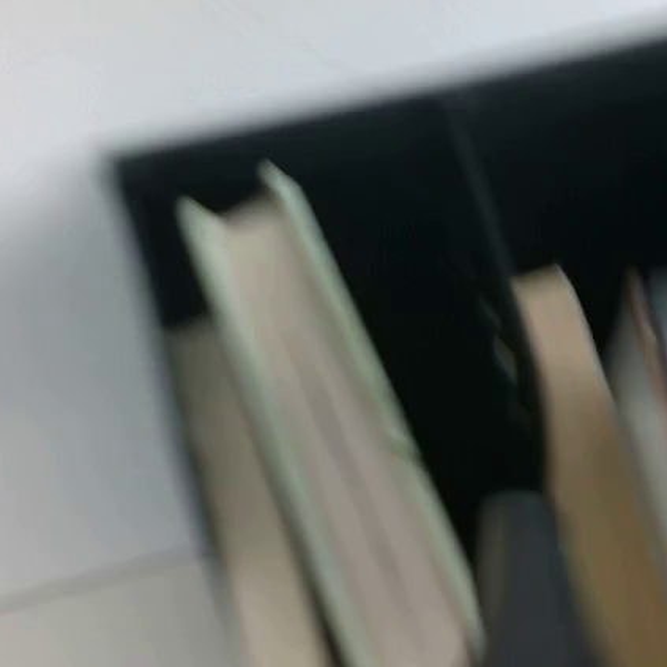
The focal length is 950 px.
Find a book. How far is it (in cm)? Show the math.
Position in the image: (279, 636)
Edges: (208, 515), (274, 496)
Span in pixels = sqrt((274 - 208)^2 + (515 - 496)^2) = 69 px
Actual span: about 1.4 cm
Depth = focal length * actual span / span in pixels = 950 * 1.4 / 69 = 19.3 cm
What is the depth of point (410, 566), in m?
0.181
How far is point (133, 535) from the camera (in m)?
0.444
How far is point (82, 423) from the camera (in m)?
0.382
